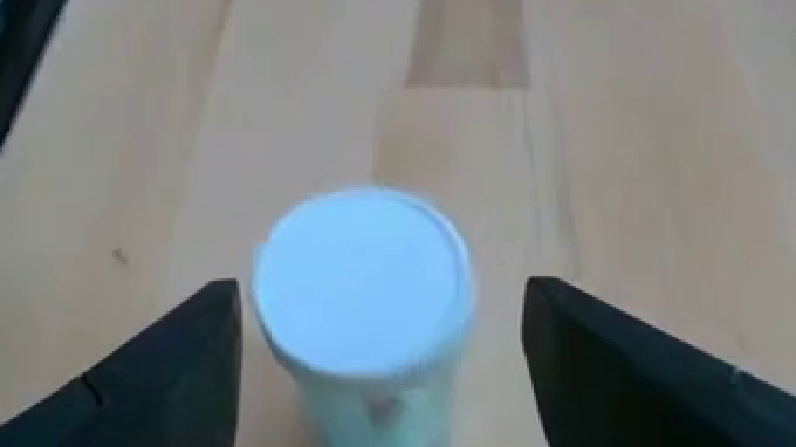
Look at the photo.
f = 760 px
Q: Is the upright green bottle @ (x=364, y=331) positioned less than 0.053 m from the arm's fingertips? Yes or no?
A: yes
